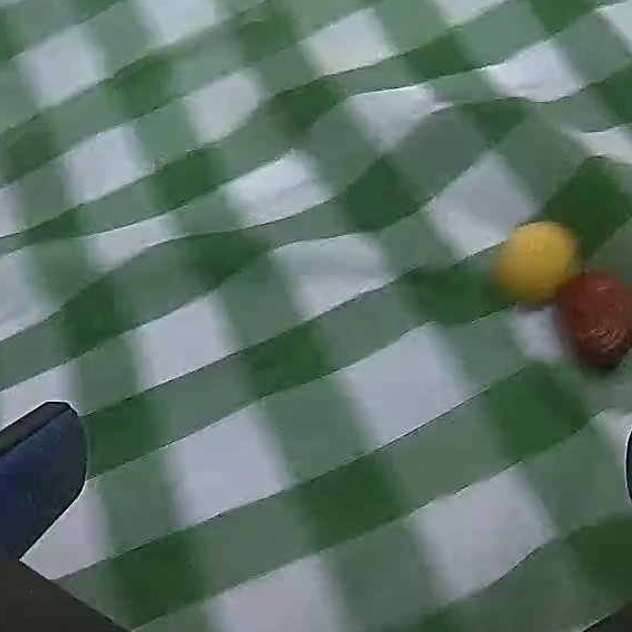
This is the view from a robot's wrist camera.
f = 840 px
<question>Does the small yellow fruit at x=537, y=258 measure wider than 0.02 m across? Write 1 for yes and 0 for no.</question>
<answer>1</answer>
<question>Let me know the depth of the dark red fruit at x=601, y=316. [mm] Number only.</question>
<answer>249</answer>
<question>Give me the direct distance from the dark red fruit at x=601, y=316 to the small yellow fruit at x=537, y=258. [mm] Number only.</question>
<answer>29</answer>
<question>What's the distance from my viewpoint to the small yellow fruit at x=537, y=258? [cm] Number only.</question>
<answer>26.4</answer>
